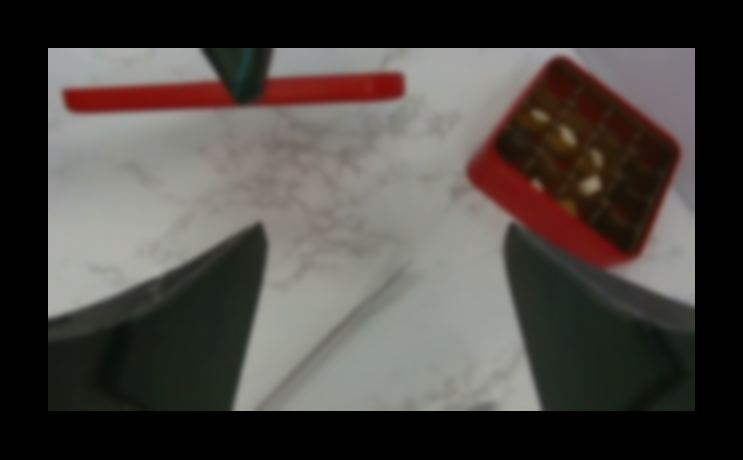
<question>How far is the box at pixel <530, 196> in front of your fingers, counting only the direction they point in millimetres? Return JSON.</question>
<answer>{"result_mm": 188}</answer>
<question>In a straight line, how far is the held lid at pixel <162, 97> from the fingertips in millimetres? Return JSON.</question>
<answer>{"result_mm": 149}</answer>
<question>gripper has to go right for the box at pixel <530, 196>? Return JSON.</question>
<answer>{"result": true}</answer>
